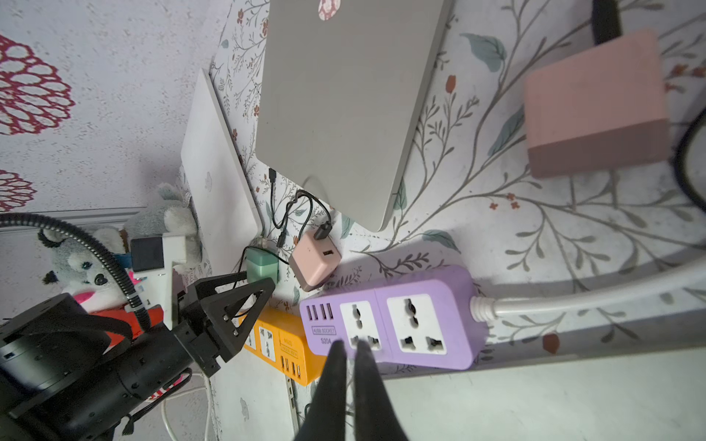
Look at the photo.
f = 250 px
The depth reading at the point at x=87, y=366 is 0.218 m.
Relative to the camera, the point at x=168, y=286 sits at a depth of 0.257 m.
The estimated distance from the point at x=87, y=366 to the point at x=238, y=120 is 0.305 m.
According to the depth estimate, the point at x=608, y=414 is 0.112 m from the camera.
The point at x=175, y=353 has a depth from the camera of 0.252 m.
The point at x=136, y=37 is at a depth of 0.379 m.
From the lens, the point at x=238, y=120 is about 0.367 m away.
